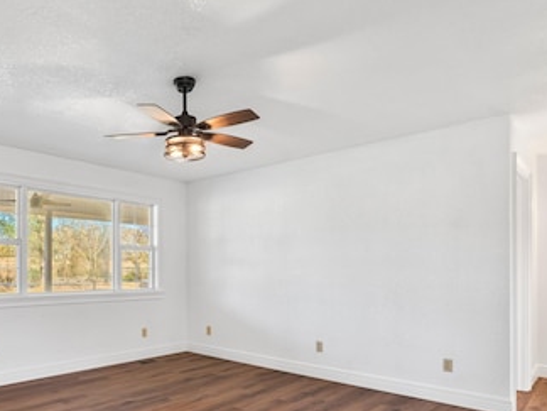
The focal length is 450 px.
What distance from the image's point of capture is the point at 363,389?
14.9 feet

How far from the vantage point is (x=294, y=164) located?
5468 millimetres

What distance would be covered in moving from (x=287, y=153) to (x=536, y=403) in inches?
130

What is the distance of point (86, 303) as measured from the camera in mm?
4949

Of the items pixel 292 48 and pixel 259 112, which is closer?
pixel 292 48

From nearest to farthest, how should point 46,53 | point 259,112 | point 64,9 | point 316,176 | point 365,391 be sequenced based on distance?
1. point 64,9
2. point 46,53
3. point 259,112
4. point 365,391
5. point 316,176

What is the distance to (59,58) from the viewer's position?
264 centimetres

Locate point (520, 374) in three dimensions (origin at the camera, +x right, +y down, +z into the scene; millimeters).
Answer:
(2309, 1648, 4659)

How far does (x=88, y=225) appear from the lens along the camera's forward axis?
205 inches

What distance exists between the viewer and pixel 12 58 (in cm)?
260

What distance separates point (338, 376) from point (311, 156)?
7.92 ft

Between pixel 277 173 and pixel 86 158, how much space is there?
2.25m

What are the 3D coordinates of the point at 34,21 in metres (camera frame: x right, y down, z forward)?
(-1.23, -0.94, 2.25)

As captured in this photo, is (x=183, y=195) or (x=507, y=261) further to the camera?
(x=183, y=195)

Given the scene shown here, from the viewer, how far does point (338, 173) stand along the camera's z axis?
16.8 ft

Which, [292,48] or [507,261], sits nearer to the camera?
[292,48]

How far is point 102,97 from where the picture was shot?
3.26 metres

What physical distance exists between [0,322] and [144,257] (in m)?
2.14

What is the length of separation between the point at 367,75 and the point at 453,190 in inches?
67.5

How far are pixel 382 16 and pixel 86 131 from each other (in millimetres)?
2688

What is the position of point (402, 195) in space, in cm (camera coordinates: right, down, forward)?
(119, -7, 471)

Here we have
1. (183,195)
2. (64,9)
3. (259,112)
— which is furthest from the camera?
(183,195)

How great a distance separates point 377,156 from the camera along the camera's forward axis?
489 centimetres
